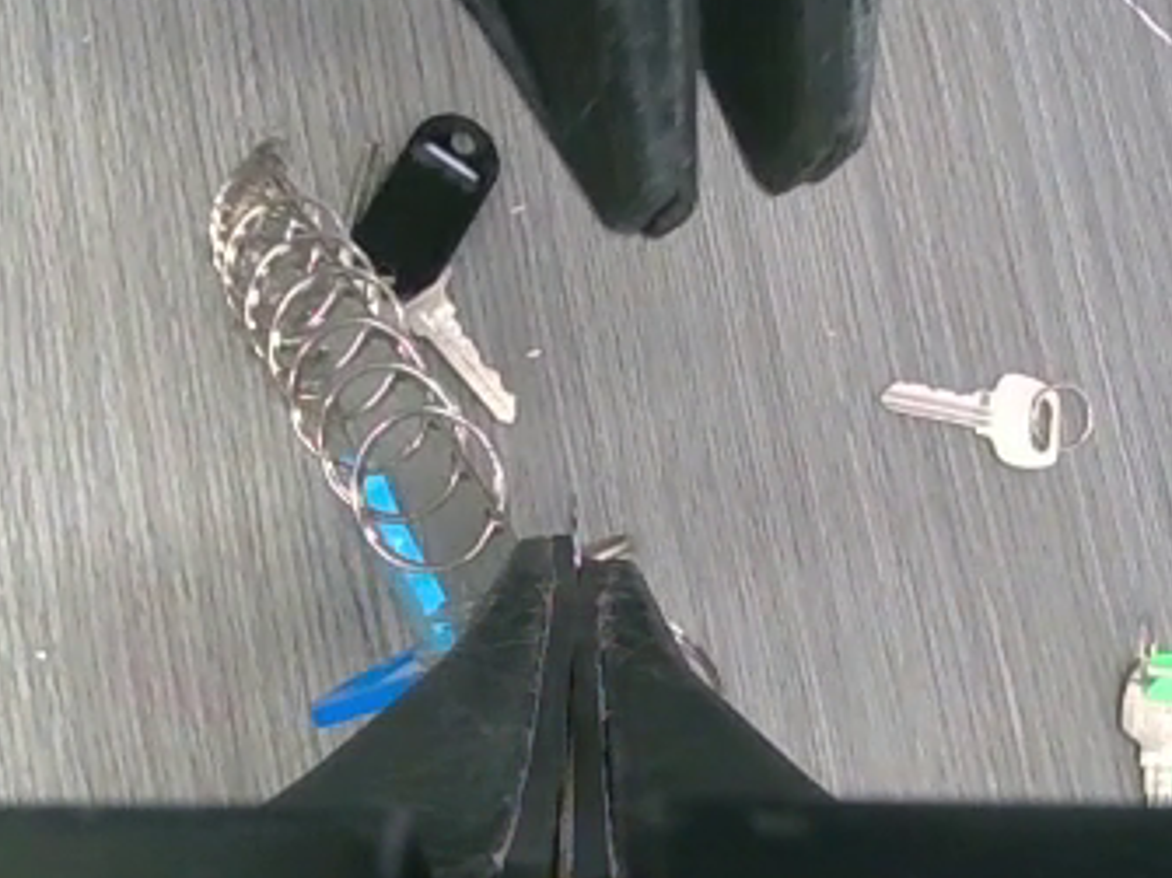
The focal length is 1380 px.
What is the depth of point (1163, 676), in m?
0.353
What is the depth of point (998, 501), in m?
0.351
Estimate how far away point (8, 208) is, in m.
0.287
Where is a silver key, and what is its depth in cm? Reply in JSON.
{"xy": [432, 316], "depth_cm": 31.2}
